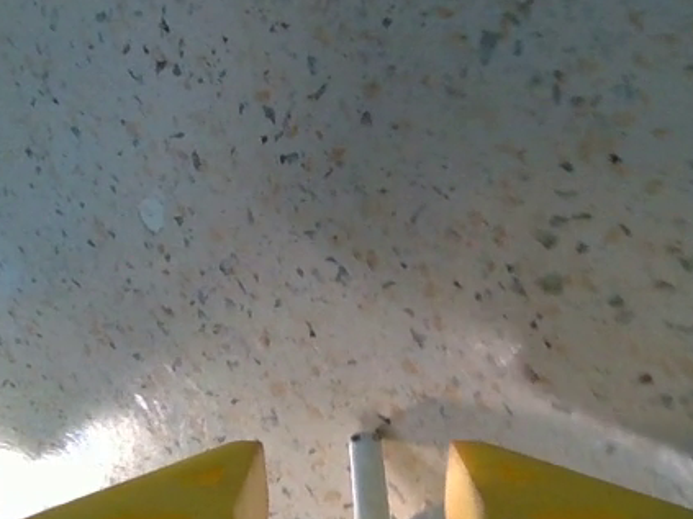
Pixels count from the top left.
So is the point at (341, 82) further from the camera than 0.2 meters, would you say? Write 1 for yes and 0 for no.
0
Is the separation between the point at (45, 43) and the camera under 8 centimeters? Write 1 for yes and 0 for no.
0
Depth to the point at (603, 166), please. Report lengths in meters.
Somewhere near 0.085 meters.
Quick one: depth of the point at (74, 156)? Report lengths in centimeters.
Its depth is about 14.2 centimeters.
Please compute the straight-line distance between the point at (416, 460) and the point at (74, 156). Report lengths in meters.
Just about 0.098 meters.
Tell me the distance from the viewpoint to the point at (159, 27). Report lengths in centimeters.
Depth: 11.5 centimeters.
